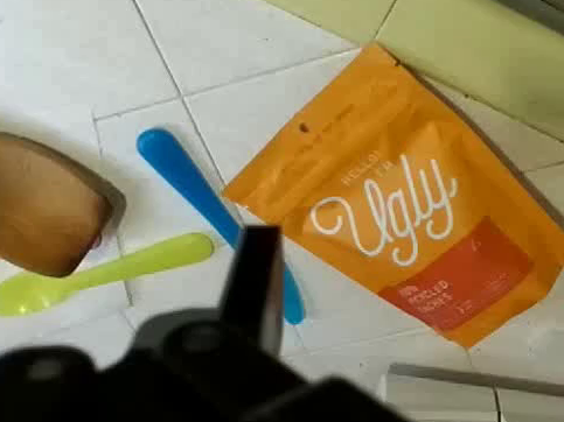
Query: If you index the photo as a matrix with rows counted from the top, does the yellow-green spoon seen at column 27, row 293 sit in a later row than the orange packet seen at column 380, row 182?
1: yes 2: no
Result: 1: yes
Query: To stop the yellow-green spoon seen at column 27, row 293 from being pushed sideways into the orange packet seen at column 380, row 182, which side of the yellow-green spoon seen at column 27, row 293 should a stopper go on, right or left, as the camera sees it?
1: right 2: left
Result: 1: right
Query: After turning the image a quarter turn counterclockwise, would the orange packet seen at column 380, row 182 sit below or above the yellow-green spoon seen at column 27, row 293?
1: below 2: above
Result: 2: above
